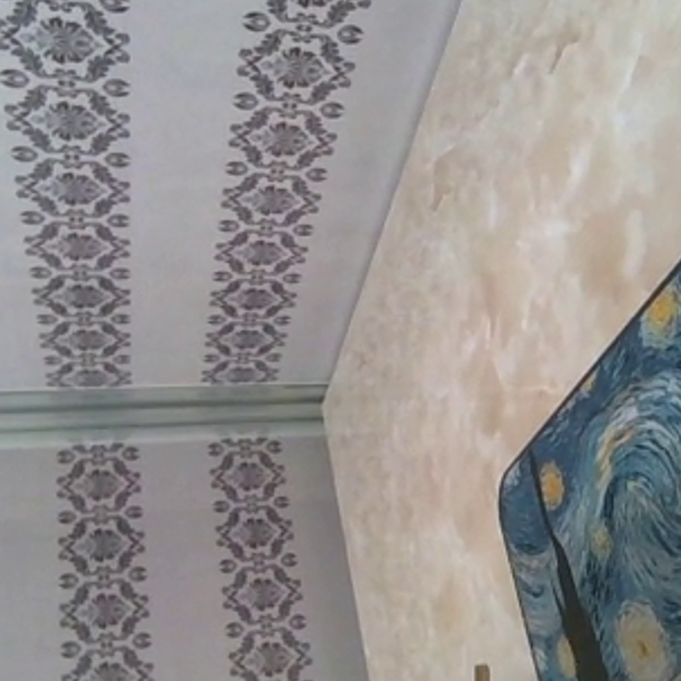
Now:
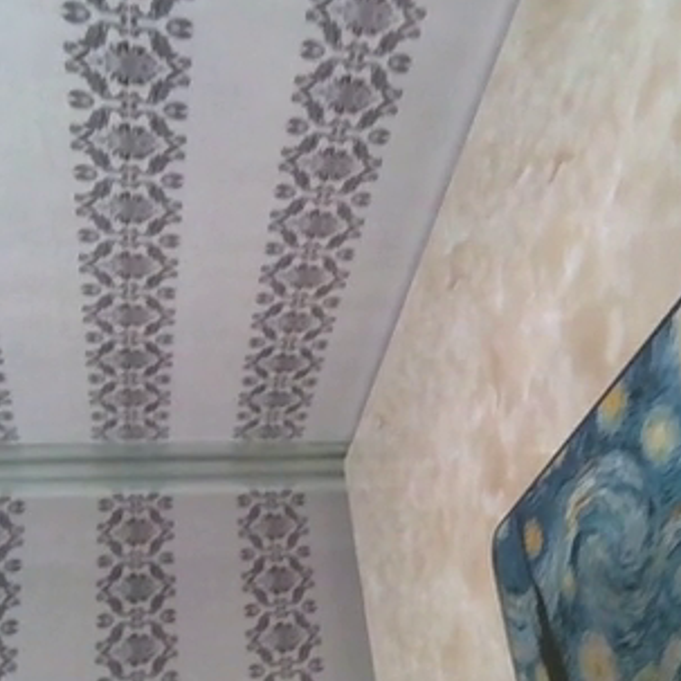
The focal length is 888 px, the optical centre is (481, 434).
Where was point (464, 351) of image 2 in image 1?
[452, 277]
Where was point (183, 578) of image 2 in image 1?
[152, 534]
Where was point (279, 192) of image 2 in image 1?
[240, 101]
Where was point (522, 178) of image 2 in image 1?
[517, 70]
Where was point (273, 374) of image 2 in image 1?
[241, 311]
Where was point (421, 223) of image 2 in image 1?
[400, 137]
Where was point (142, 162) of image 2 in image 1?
[80, 66]
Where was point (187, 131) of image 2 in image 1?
[129, 27]
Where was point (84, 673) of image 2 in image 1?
[48, 637]
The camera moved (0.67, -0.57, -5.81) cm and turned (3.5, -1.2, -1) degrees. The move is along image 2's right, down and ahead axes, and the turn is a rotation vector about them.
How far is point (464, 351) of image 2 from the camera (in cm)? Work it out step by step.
Same point in image 1: (452, 277)
Lens distortion: small
Without the rotation = (452, 277) rotated by (-3.5, 1.2, 1) degrees = (473, 332)
Disparity in y = 332 - 351 = -19 px
Pixels from centre = 332 - 434 = -102 px
Depth = (focal length · move down - pixels from centre · move ahead) / disparity = (888 · (-0.57) - (-102) · (-5.81)) / (-19) = (-506.16 - 592.62) / (-19) = -1098.78 / (-19) = 57.8 cm
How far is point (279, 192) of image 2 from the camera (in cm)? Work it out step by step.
Same point in image 1: (240, 101)
Lens distortion: small
Without the rotation = (240, 101) rotated by (-3.5, 1.2, 1) degrees = (270, 159)
Disparity in y = 159 - 192 = -33 px
Pixels from centre = 159 - 434 = -275 px
Depth = (focal length · move down - pixels from centre · move ahead) / disparity = (888 · (-0.57) - (-275) · (-5.81)) / (-33) = (-506.16 - 1597.75) / (-33) = -2103.91 / (-33) = 63.8 cm
